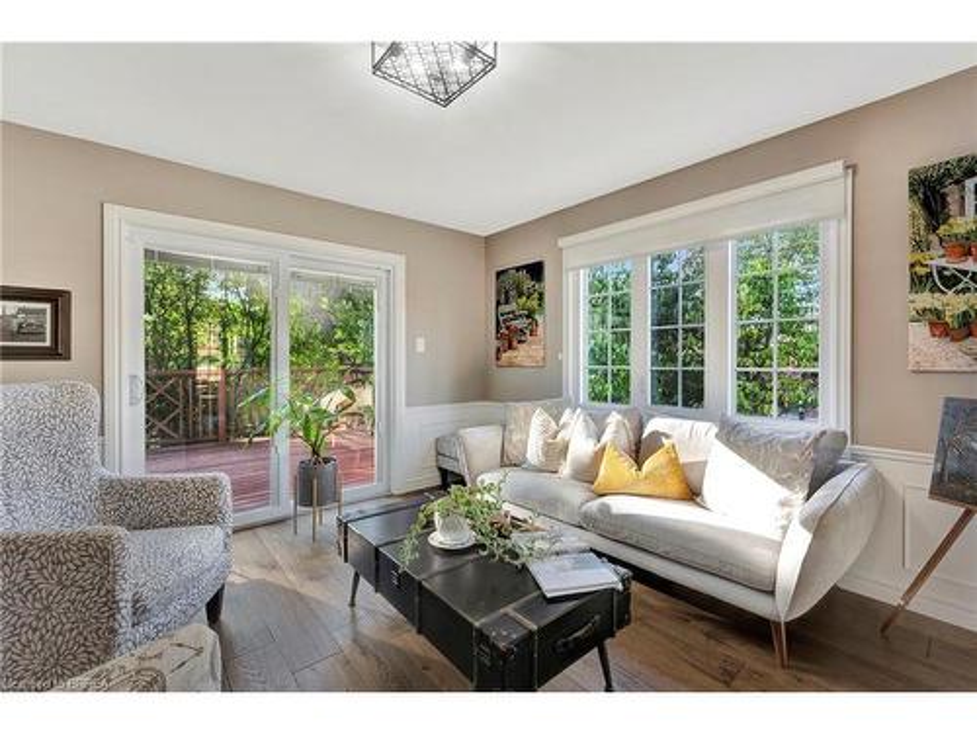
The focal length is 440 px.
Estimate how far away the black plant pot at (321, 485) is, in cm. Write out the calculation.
Endpoints: (321, 458), (321, 507)
Physical size ≈ 31.3 cm
Size in the image = 507 − 458 = 49 px
Distance = focal length × physical size / size in the image = 440 × 31.3 / 49 = 281.1 cm
